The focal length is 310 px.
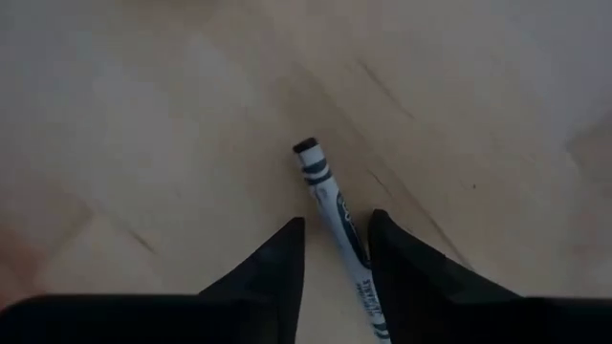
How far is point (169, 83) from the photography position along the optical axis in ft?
0.331

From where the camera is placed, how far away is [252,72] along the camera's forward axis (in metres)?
0.098

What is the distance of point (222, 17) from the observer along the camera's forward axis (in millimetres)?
95

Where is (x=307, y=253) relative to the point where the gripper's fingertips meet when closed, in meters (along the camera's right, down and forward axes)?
(-0.011, 0.010, 0.002)

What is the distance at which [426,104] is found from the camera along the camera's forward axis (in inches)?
3.80

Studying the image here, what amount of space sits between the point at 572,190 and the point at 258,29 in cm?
11.2

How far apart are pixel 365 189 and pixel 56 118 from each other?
10.9 centimetres

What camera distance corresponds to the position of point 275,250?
78 mm

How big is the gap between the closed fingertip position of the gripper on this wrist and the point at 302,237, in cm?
2.1

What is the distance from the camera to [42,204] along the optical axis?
0.376ft

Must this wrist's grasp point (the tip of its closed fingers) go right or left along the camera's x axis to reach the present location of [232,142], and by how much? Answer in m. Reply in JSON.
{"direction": "left", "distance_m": 0.035}

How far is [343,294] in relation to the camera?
11.4 cm

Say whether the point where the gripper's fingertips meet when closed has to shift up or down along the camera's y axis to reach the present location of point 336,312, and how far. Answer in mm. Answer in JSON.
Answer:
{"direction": "down", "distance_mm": 33}

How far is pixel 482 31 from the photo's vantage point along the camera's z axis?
9.1 cm

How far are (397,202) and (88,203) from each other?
11.0cm

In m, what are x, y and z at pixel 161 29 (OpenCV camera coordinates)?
(-0.046, -0.045, 0.097)

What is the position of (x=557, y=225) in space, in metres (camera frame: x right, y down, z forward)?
(0.082, 0.017, 0.102)

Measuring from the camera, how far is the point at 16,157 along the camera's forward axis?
0.111 metres

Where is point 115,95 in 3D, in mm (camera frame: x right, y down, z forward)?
(-64, -26, 103)

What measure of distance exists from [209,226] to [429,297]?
7.7 centimetres

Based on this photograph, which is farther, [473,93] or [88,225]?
[88,225]

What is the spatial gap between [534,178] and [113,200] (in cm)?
14.4

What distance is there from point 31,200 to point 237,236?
79mm
